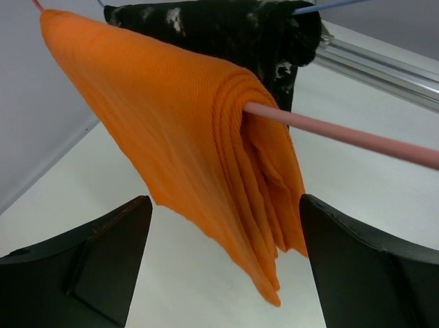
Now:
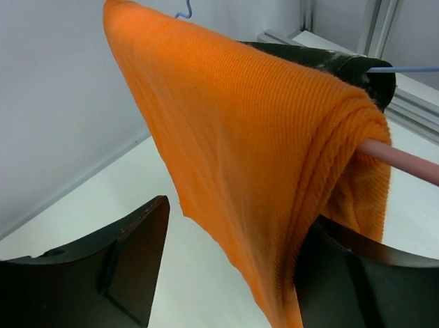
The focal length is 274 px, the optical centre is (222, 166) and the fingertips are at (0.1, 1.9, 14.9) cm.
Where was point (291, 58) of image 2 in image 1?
[219, 14]
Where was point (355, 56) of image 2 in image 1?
[281, 0]
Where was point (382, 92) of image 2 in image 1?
[312, 35]
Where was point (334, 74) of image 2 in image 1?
[261, 23]
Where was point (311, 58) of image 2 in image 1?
[240, 9]
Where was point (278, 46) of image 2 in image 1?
[207, 2]
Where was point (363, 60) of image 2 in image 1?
[289, 3]
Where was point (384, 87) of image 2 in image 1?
[313, 29]
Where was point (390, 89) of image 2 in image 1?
[318, 30]
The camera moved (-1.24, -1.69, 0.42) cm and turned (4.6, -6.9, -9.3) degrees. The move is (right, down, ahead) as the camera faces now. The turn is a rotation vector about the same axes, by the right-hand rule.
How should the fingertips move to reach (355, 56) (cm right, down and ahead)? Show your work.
In image 1: (281, 0)
Lens distortion: small
With the camera's turn undone = (281, 0) rotated by (-4.6, 6.9, 9.3) degrees = (338, 37)
Parallax in y = 37 - 56 = -19 px
Pixels from centre = 37 - 166 = -129 px
Depth = (focal length * move down - pixels from centre * move ahead) / parallax = (274 * (-1.69) - (-129) * 0.42) / (-19) = (-463.06 - (-54.18)) / (-19) = -408.88 / (-19) = 21.5 cm
Right of the camera: about 10.6 cm
Down from the camera: about -8.8 cm
From the fingertips = (right, down, depth) - fingertips = (10.6, -8.8, 21.5) - (0.1, 1.9, 14.9) = (10.5, -10.7, 6.6) cm
Would the fingertips close on that exact spot? no
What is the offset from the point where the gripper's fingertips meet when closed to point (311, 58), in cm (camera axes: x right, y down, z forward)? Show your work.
In image 1: (240, 9)
Lens distortion: small
With the camera's turn undone = (240, 9) rotated by (-4.6, 6.9, 9.3) degrees = (295, 42)
Parallax in x = 295 - 311 = -16 px
Pixels from centre = 295 - 222 = 73 px
Depth = (focal length * move right - pixels from centre * move ahead) / parallax = (274 * (-1.24) - 73 * 0.42) / (-16) = (-339.76 - 30.66) / (-16) = -370.42 / (-16) = 23.2 cm
Right of the camera: about 7.6 cm
Down from the camera: about -9.3 cm
From the fingertips = (right, down, depth) - fingertips = (7.6, -9.3, 23.2) - (0.1, 1.9, 14.9) = (7.5, -11.2, 8.3) cm
Would the fingertips close on that exact spot? no
